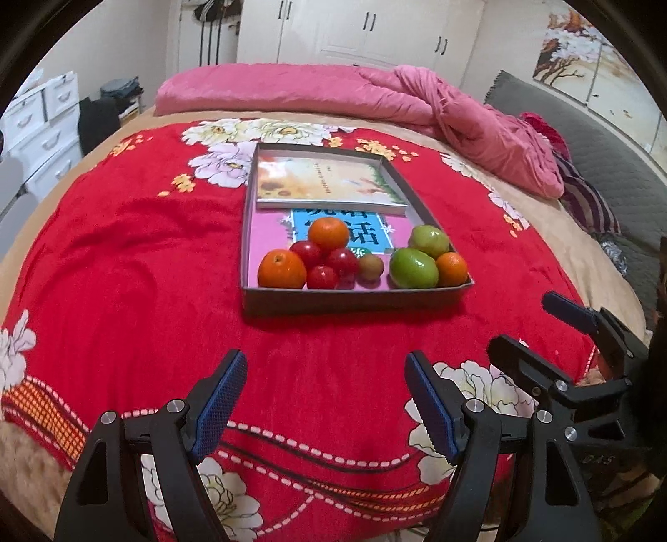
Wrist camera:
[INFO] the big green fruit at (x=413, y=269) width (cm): 4.6
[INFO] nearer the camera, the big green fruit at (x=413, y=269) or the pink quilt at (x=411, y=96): big green fruit
